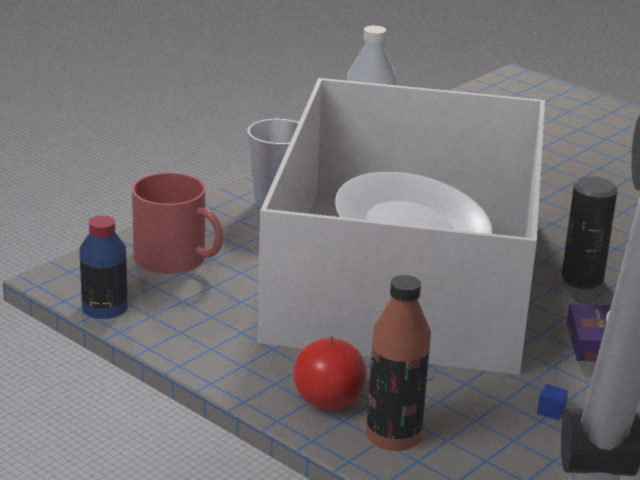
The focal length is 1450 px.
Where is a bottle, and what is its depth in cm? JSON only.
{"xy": [103, 270], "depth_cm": 165.8}
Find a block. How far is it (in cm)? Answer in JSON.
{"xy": [552, 402], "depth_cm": 153.9}
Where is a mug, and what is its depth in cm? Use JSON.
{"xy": [171, 226], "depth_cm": 175.8}
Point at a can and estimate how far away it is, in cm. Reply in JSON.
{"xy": [589, 232], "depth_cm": 175.5}
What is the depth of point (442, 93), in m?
1.902
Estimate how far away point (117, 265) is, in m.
1.663
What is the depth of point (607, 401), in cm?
119.2
